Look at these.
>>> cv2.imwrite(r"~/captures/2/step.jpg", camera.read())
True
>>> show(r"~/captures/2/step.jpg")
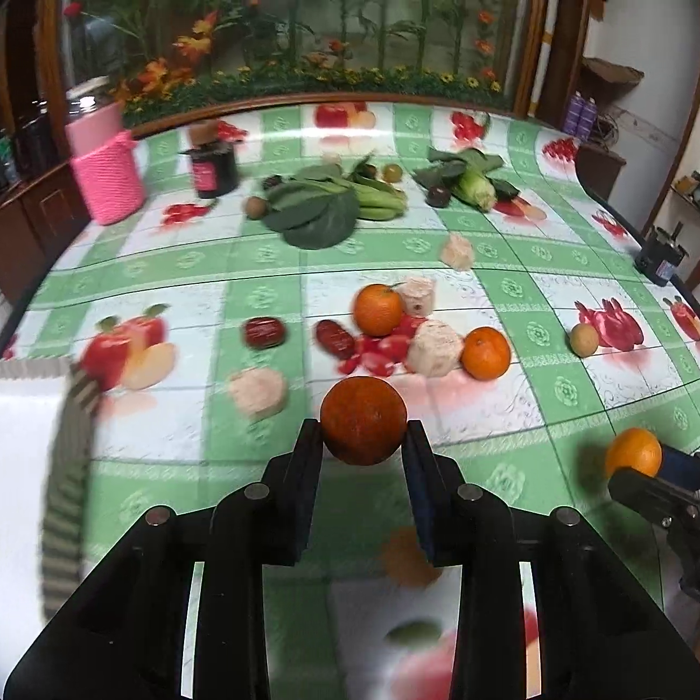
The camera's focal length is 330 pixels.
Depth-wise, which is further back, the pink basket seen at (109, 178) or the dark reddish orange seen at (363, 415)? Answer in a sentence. Of the pair the pink basket seen at (109, 178) and the dark reddish orange seen at (363, 415), the one farther out is the pink basket.
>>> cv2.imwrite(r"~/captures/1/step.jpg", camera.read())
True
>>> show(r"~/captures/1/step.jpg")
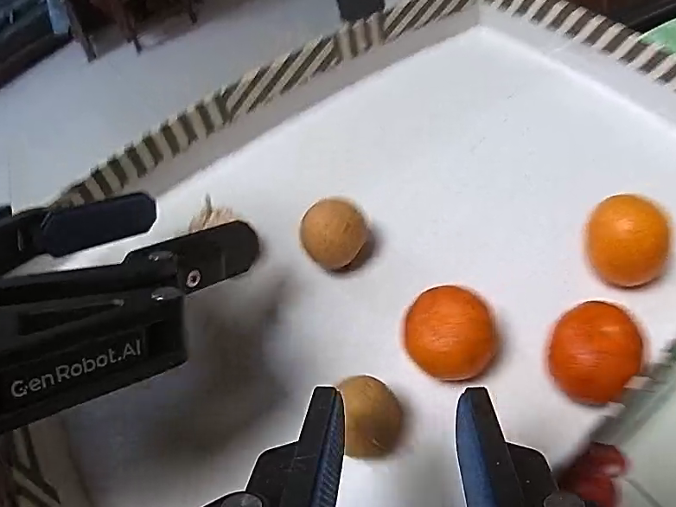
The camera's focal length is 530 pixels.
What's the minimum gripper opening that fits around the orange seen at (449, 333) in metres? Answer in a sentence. The width of the orange seen at (449, 333) is 0.032 m.
